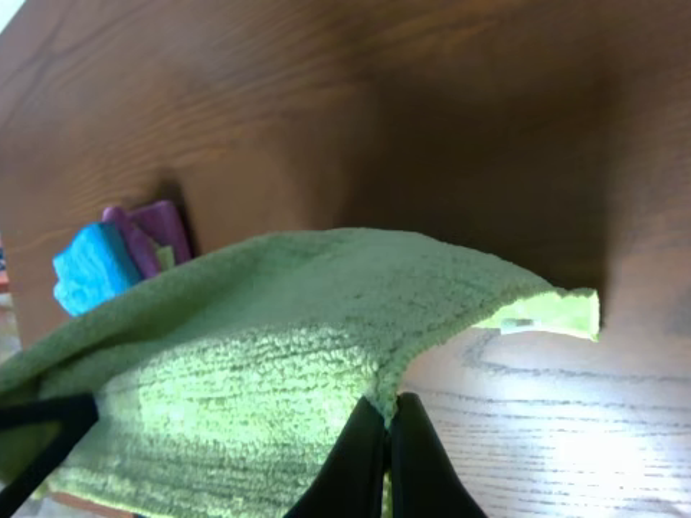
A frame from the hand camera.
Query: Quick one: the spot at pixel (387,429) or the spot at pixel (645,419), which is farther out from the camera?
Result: The spot at pixel (645,419)
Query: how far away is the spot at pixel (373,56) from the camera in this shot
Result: 36.3 centimeters
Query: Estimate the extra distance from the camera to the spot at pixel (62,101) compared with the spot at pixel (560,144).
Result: 40.7 centimeters
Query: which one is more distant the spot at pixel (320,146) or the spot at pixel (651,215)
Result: The spot at pixel (320,146)
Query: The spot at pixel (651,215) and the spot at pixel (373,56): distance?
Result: 23.1 centimeters
